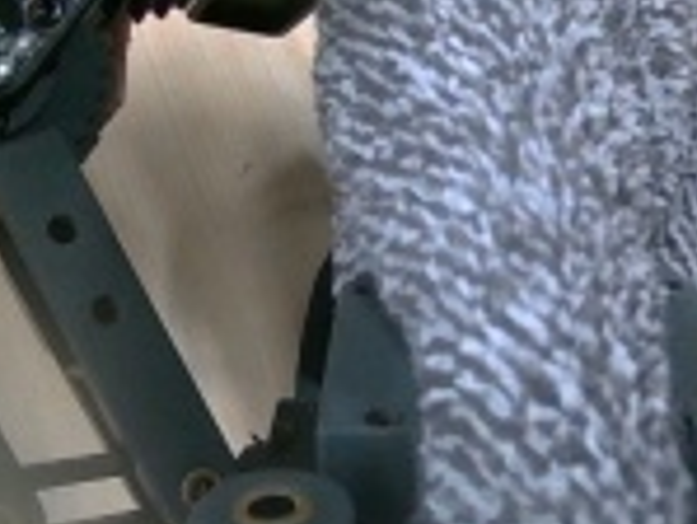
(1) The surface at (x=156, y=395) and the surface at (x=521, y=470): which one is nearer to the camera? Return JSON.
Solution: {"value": "surface at (x=521, y=470)"}
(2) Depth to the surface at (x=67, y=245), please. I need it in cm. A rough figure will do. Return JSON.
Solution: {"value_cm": 12}
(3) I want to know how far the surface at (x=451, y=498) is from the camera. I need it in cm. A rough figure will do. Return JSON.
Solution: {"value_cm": 7}
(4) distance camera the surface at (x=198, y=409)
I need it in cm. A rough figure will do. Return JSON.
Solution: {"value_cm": 12}
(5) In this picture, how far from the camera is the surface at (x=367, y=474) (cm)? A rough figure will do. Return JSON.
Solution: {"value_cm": 7}
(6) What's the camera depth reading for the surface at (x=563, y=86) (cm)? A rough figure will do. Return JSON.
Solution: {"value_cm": 9}
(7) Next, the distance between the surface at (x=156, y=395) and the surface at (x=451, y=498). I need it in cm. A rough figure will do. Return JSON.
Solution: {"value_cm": 6}
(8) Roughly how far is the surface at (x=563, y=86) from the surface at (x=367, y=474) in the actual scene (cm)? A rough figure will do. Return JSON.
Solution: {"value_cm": 4}
